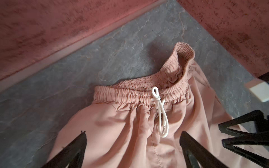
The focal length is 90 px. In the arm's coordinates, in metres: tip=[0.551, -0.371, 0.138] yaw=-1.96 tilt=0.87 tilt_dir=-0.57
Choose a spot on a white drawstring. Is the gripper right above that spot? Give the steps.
White drawstring: at (160, 116)
Where the gripper would land: (122, 132)
Gap right in the image ~ 0.080 m
Gap up in the image ~ 0.025 m
Image right, in the arm's axes = (cos(yaw), sin(yaw)) = (cos(-1.96), sin(-1.96)) = (-0.379, -0.925)
Image up, in the arm's axes = (-sin(yaw), cos(yaw)) = (0.925, -0.379)
Move = gap right * image right + gap up * image up = 0.080 * (-0.379, -0.925) + 0.025 * (0.925, -0.379) = (-0.007, -0.083) m
New position = tip + move = (0.551, -0.371) + (-0.007, -0.083) = (0.544, -0.454) m
Distance to move = sqrt((-0.007)**2 + (-0.083)**2) = 0.083 m
Lined up (within 0.02 m)? 0.083 >= 0.02, so no
